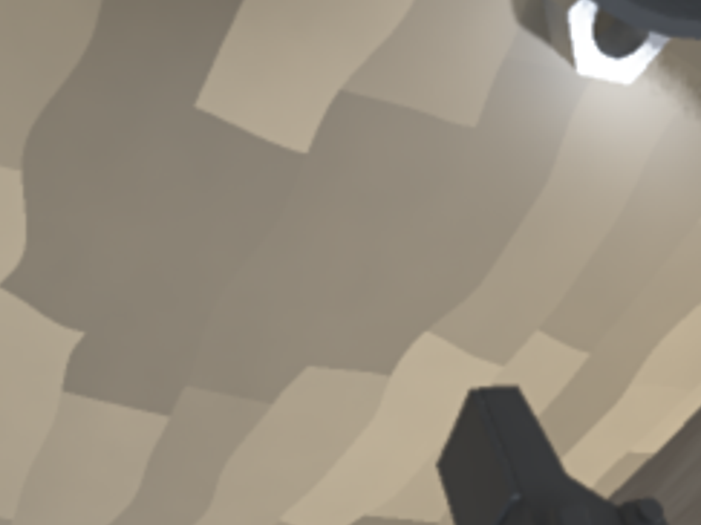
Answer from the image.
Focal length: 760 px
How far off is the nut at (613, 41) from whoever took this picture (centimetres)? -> 21.3
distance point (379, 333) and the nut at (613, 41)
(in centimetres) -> 12.8
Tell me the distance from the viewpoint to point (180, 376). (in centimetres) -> 26.6
